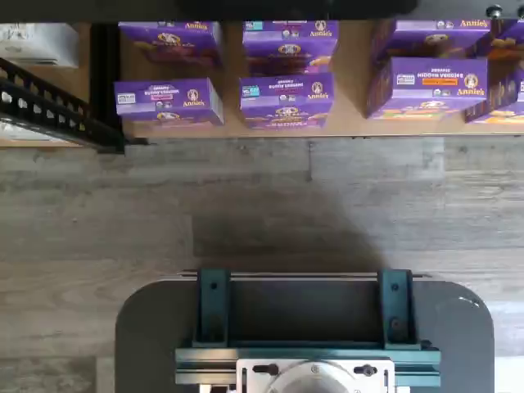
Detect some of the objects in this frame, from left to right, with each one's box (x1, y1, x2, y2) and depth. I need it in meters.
- white box: [0, 23, 79, 68]; 0.825 m
- white box: [0, 118, 65, 142]; 0.881 m
- purple Annie's box: [115, 79, 224, 126]; 0.727 m
- purple Annie's box: [119, 21, 221, 66]; 0.800 m
- purple Annie's box: [240, 73, 334, 129]; 0.724 m
- purple Annie's box: [242, 20, 338, 75]; 0.758 m
- purple Annie's box: [368, 57, 487, 120]; 0.718 m
- purple Annie's box: [372, 20, 490, 61]; 0.771 m
- purple Annie's box: [466, 66, 524, 125]; 0.768 m

